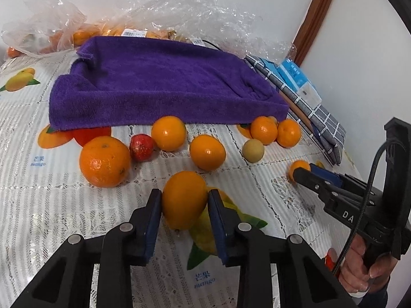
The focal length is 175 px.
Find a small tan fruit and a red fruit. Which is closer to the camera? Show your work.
Small tan fruit: at (253, 150), depth ≈ 18.6 cm
Red fruit: at (142, 147), depth ≈ 14.5 cm
Depths: 14.5 < 18.6
Closer to the camera: red fruit
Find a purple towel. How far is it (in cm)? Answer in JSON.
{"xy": [159, 86], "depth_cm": 23.6}
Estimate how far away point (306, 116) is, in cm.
29.8
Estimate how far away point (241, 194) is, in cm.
16.5
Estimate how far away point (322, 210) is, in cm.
17.8
